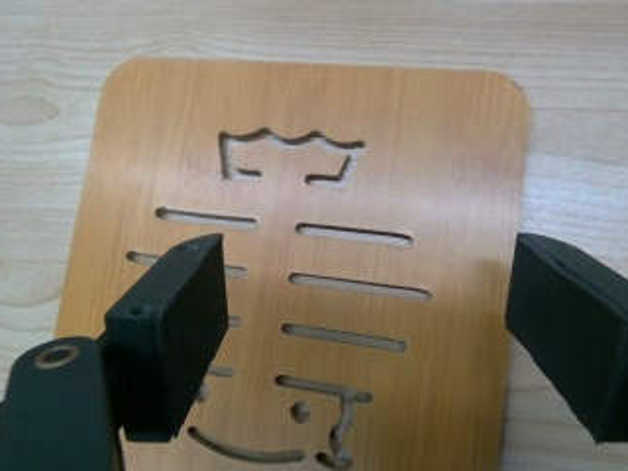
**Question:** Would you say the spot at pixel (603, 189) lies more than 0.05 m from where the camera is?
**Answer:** yep

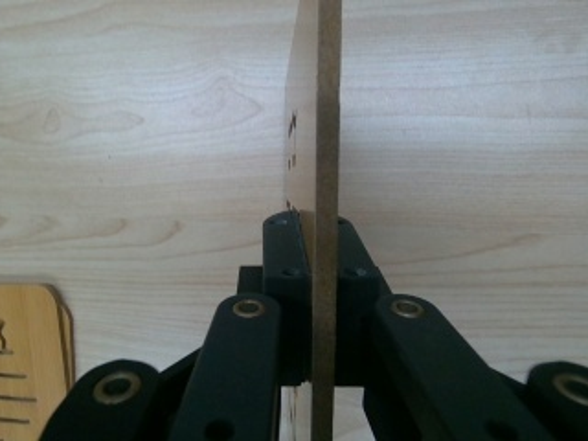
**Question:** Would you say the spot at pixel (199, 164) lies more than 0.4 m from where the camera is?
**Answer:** nope

